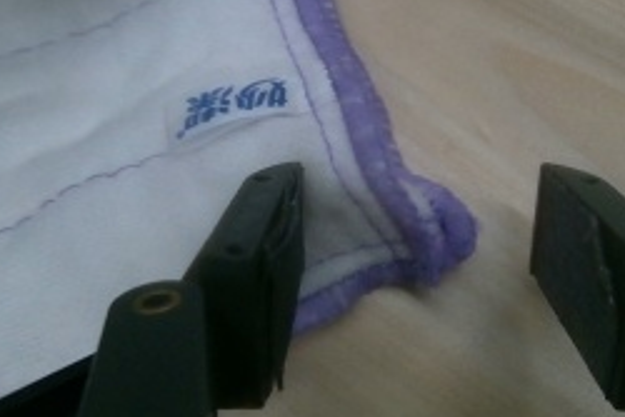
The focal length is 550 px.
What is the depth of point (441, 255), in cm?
11.1
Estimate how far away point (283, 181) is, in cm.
8.7
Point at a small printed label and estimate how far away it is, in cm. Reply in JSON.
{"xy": [268, 98], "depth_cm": 11.9}
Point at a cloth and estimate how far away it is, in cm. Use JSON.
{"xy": [71, 101], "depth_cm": 12.9}
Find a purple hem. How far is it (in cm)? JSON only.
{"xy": [441, 248], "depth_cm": 11.1}
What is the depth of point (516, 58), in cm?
13.1
